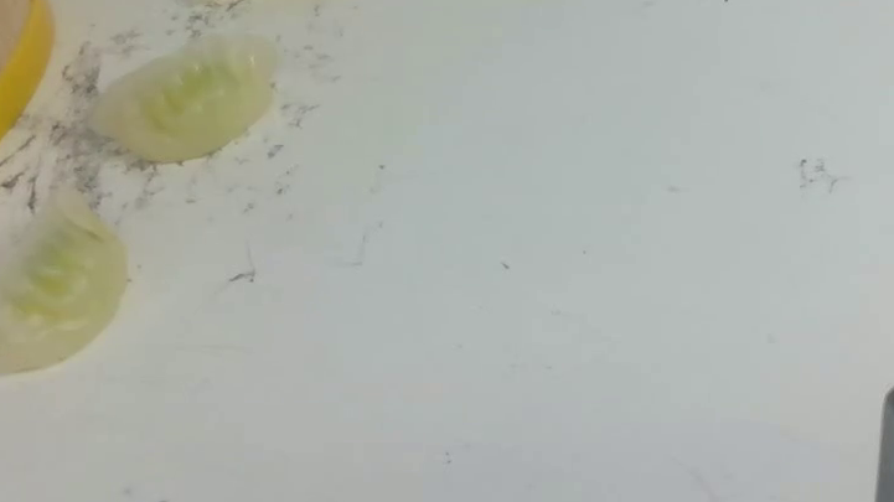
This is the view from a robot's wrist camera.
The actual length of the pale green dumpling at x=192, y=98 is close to 2 in.
